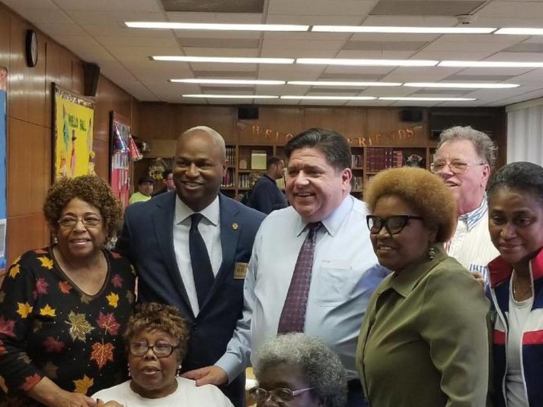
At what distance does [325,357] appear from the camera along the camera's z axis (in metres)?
1.96

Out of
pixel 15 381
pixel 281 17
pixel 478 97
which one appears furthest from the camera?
pixel 478 97

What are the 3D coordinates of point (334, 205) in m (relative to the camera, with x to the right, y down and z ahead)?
(0.23, 0.01, 2.28)

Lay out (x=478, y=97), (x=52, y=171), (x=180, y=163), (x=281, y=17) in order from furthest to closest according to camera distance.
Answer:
(x=478, y=97) > (x=52, y=171) > (x=281, y=17) > (x=180, y=163)

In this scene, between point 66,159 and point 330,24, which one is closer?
point 330,24

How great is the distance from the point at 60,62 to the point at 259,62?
2187mm

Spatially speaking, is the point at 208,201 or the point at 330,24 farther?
the point at 330,24

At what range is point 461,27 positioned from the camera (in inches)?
207

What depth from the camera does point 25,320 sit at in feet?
6.93

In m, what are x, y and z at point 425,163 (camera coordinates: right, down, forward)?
(3.01, -0.79, 11.99)

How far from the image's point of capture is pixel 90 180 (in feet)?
7.61

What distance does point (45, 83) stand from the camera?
5.83 metres

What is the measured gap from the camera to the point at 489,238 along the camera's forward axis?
231 centimetres

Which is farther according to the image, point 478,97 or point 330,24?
point 478,97

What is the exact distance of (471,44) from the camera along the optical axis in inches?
236

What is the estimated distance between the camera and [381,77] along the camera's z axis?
26.6ft

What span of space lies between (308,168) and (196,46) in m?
4.37

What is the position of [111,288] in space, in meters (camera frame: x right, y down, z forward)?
(-0.59, 0.31, 2.28)

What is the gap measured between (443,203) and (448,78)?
275 inches

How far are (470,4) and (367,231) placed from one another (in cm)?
300

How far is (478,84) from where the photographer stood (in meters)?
8.81

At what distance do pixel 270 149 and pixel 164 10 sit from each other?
7298 mm

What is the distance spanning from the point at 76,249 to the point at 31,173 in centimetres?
346
